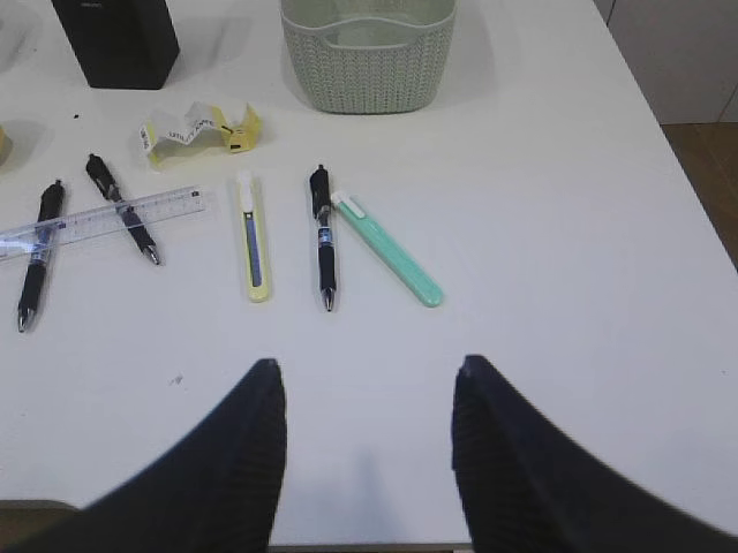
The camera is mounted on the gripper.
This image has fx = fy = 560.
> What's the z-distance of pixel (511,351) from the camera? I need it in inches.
14.6 inches
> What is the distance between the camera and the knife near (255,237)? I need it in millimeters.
427 millimeters
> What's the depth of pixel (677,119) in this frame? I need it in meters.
1.584 meters
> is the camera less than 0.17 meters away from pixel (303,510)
no
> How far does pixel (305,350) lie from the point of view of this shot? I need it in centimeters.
37.3 centimeters
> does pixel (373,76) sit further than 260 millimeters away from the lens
yes
